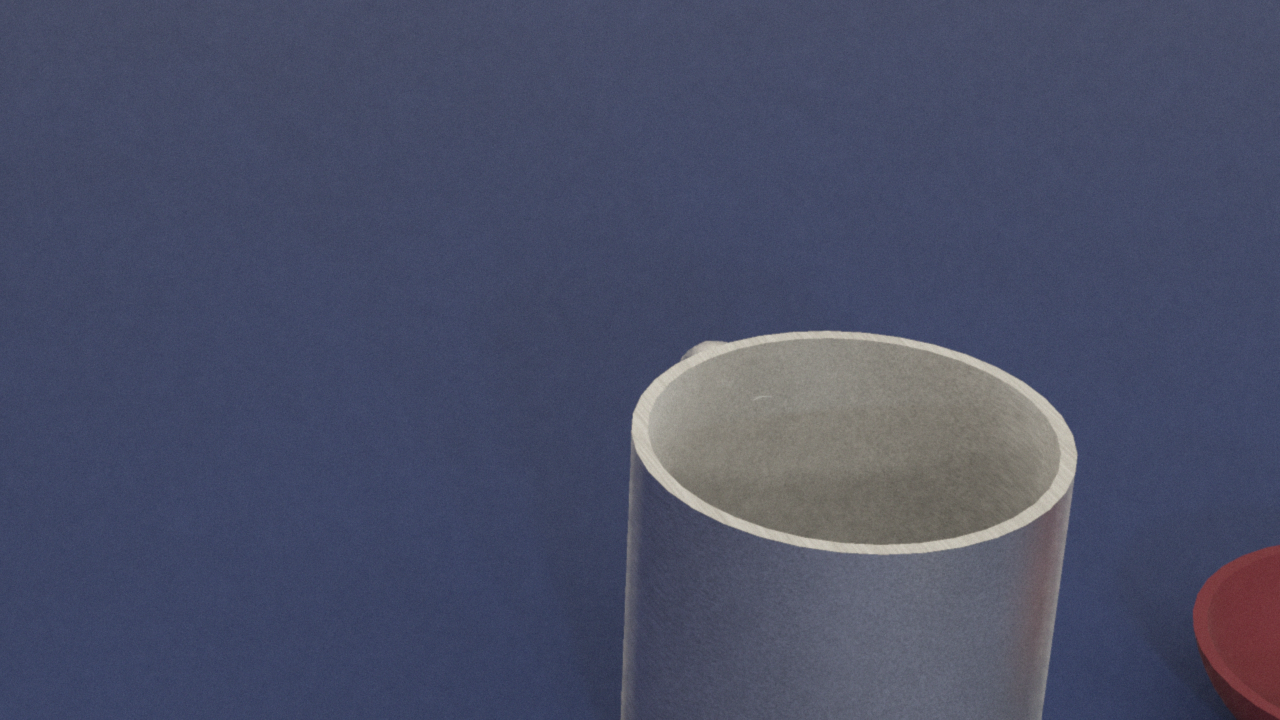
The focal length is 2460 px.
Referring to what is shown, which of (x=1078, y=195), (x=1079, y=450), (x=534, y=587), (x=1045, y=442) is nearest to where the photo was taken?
(x=1045, y=442)

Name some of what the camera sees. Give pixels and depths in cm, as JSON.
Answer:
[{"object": "mug", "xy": [850, 479], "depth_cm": 50.9}]

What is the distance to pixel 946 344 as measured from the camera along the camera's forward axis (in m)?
0.68

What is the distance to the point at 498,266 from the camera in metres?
0.71

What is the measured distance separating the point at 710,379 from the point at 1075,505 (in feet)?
0.50

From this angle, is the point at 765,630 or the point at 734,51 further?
the point at 734,51

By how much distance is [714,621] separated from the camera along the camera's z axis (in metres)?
0.44

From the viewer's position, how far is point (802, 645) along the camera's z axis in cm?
43.4

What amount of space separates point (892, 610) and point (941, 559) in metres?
0.01

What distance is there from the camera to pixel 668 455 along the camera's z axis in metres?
0.48

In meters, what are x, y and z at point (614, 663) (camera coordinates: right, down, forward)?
(-0.006, 0.066, 0.538)

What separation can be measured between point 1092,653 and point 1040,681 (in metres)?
0.09

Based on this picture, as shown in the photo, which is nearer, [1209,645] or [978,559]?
[978,559]

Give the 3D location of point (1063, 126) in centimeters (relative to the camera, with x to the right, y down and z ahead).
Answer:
(14.1, -7.8, 81.7)

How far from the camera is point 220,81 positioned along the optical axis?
82.6 cm

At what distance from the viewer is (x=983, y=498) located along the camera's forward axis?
49.5 centimetres

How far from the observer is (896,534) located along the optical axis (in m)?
0.51

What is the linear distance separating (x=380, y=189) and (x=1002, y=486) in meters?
0.32
